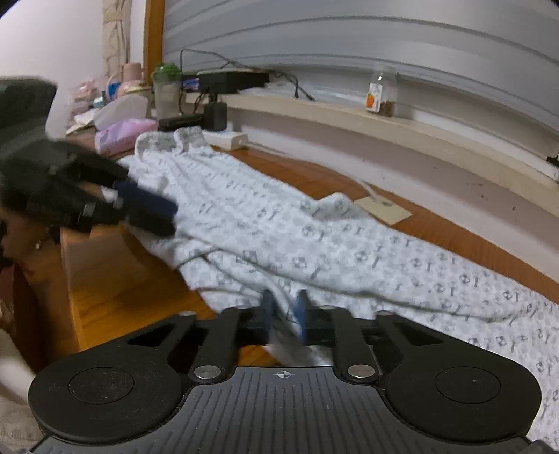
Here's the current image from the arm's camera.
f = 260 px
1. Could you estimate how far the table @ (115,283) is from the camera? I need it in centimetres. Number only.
19.5
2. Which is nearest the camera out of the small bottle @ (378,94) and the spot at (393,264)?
spot at (393,264)
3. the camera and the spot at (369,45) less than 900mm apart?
yep
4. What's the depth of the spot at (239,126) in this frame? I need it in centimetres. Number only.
59.6
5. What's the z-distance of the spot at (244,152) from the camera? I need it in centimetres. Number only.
51.1
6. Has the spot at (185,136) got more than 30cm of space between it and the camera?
yep
